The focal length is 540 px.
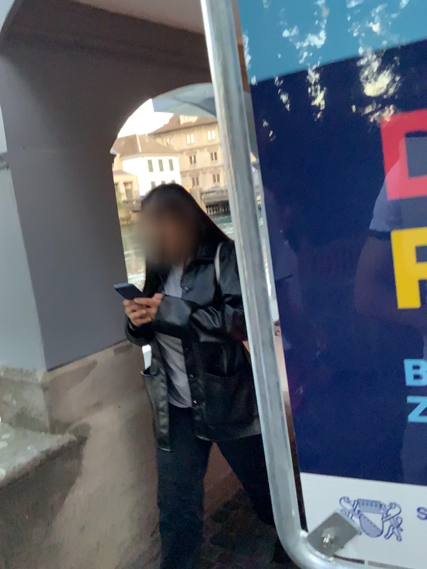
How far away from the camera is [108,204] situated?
2.16m

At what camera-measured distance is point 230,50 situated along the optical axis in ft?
1.61

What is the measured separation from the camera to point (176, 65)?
239cm

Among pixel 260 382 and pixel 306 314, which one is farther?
pixel 260 382

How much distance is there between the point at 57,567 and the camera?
183cm

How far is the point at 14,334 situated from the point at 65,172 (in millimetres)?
622

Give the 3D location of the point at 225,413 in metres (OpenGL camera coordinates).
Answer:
(0.04, -0.42, -1.79)

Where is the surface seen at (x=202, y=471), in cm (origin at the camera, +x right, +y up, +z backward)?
(-5, -78, -227)

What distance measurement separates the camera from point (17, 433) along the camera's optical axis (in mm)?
1934

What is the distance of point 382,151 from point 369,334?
17cm

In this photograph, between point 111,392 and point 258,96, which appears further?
point 111,392

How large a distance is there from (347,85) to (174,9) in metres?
1.95

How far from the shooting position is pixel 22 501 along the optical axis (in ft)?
5.62

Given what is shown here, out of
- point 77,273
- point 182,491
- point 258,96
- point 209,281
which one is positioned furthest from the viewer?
point 77,273

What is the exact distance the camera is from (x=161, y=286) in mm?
1738

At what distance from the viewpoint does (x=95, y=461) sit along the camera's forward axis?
6.47ft

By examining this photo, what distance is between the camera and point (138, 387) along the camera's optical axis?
2.23 meters

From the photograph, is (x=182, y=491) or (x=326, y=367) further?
(x=182, y=491)

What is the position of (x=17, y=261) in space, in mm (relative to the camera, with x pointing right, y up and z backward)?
(-684, 82, -1867)

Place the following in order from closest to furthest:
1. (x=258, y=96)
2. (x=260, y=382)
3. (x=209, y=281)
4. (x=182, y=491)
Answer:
1. (x=258, y=96)
2. (x=260, y=382)
3. (x=209, y=281)
4. (x=182, y=491)

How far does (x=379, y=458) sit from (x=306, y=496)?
3.6 inches

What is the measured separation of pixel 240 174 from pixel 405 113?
0.52ft

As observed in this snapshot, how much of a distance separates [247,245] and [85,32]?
1.78 metres
